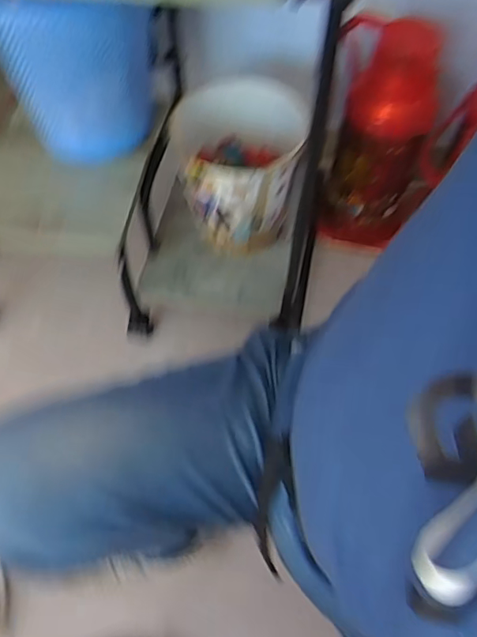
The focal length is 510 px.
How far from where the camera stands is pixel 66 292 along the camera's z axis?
1020 millimetres

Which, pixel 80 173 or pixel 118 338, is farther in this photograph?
pixel 118 338

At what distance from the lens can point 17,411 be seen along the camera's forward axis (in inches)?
17.00

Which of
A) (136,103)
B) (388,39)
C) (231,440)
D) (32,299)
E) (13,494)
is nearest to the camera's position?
(13,494)

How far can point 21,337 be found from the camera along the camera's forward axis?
992 millimetres

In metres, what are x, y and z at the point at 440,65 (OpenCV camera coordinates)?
(0.328, -0.410, 0.830)

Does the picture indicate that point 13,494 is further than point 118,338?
No

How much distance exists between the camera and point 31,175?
76.3 centimetres

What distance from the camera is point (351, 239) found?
1042 mm

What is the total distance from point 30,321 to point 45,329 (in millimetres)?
32

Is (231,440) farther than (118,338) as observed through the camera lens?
No

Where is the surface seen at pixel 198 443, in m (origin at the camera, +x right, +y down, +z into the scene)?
(-0.038, 0.118, 0.482)

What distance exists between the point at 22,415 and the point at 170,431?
12.9 centimetres

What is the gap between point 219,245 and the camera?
0.92m

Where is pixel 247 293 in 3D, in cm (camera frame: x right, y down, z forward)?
(1.6, -4.4, 89.8)

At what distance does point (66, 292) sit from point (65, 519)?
2.188ft

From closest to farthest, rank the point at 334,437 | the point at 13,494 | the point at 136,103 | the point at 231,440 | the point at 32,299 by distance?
the point at 334,437
the point at 13,494
the point at 231,440
the point at 136,103
the point at 32,299

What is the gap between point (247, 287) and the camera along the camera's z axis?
2.960 feet

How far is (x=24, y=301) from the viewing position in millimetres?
998

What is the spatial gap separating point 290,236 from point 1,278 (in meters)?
0.56

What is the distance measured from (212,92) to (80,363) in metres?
0.57

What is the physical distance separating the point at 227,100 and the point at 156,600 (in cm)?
79.2

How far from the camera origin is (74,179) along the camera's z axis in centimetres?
78.7
